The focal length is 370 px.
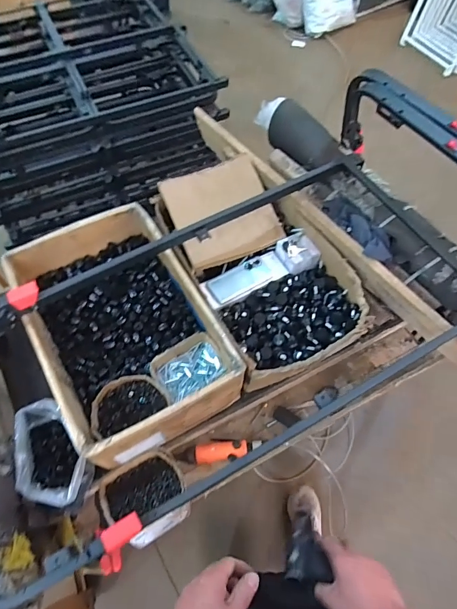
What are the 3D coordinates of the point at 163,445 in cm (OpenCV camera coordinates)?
(-14.3, 31.5, 77.1)

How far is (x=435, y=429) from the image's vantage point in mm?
1583

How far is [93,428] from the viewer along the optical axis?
0.723 metres

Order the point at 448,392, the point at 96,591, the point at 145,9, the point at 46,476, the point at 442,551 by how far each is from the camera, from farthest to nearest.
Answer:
1. the point at 145,9
2. the point at 448,392
3. the point at 442,551
4. the point at 96,591
5. the point at 46,476

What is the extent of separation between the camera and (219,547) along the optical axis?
3.954 feet

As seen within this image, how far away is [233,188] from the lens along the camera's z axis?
104.6cm

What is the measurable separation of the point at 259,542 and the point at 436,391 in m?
1.001

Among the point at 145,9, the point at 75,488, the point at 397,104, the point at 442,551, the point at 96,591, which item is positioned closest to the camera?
the point at 75,488

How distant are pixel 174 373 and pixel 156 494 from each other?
26.0 cm

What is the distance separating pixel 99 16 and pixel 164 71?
0.466m

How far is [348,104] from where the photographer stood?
982mm

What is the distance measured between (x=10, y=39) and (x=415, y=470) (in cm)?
279.3

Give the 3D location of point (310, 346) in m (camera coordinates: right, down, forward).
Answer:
(0.185, 0.102, 0.829)

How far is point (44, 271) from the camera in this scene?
90.0 cm

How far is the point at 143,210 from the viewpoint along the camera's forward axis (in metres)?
0.906

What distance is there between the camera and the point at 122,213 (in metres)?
0.936

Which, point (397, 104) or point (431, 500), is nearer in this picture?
point (397, 104)

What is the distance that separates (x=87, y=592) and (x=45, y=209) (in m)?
1.485

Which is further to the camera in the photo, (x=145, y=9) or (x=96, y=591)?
(x=145, y=9)

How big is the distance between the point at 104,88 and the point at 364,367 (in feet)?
5.416

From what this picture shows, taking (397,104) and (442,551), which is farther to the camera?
(442,551)

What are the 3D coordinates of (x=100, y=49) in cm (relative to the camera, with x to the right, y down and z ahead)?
(-55.2, -107.0, 167.6)

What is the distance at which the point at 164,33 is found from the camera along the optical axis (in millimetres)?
1815
